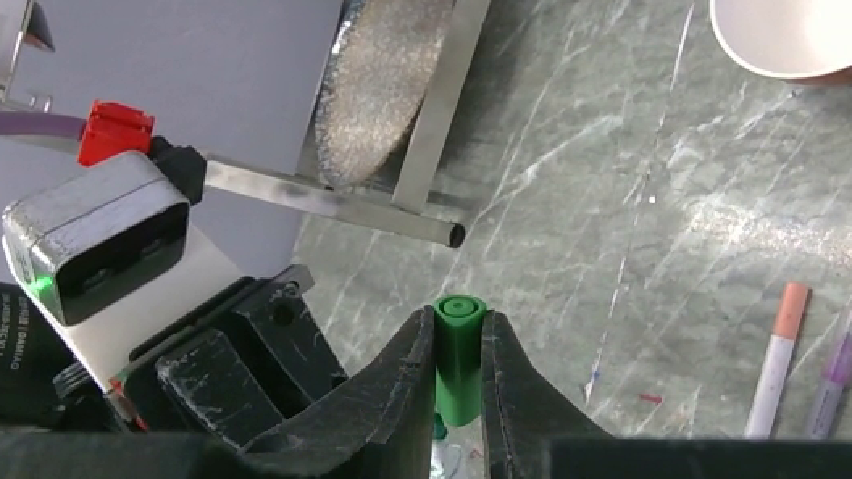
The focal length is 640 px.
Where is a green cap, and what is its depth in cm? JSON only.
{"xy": [460, 312], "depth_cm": 14.2}
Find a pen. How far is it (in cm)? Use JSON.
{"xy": [794, 295], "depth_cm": 34.1}
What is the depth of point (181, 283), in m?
0.216
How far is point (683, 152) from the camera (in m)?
0.417
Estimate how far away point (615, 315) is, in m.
0.433
